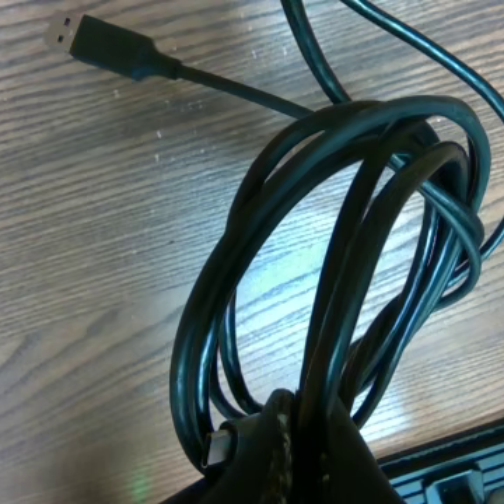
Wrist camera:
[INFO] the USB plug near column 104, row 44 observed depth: 17 cm
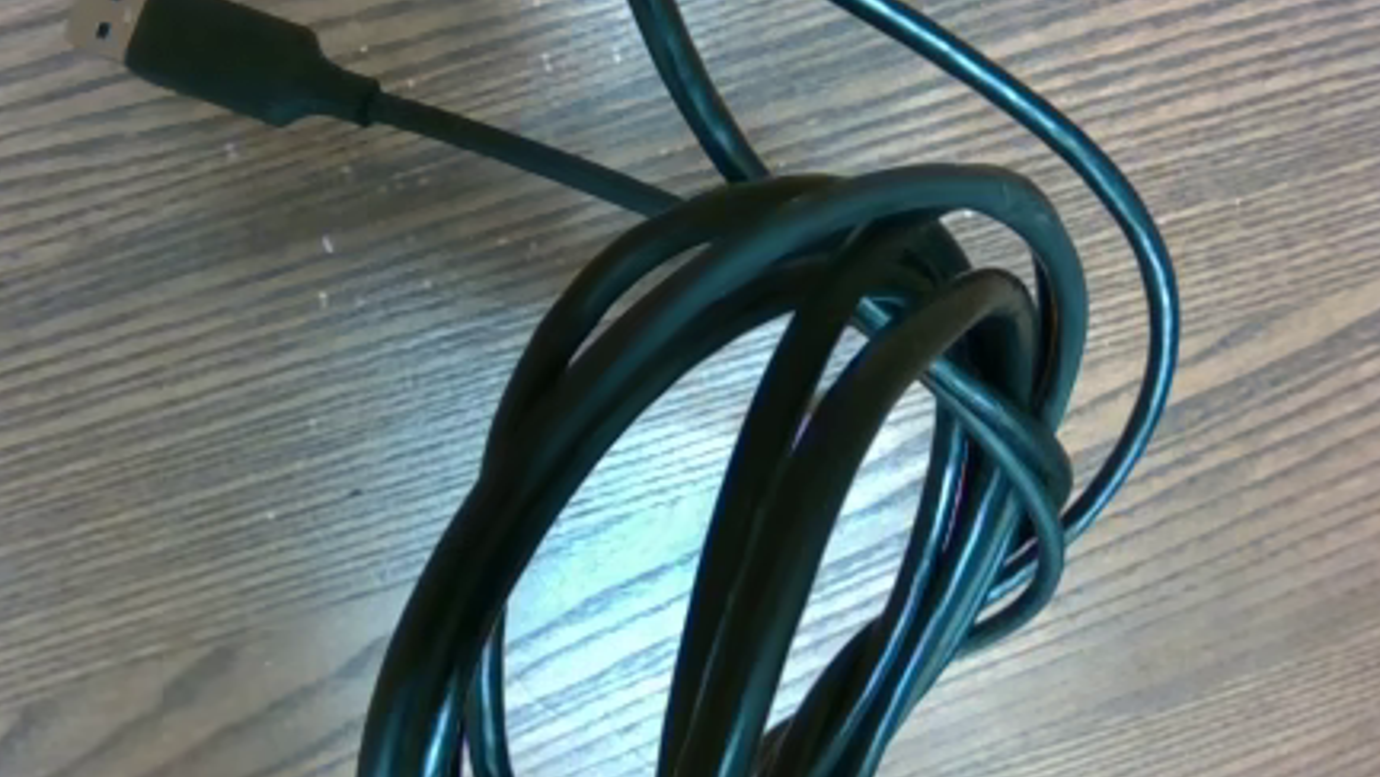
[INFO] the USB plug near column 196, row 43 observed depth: 17 cm
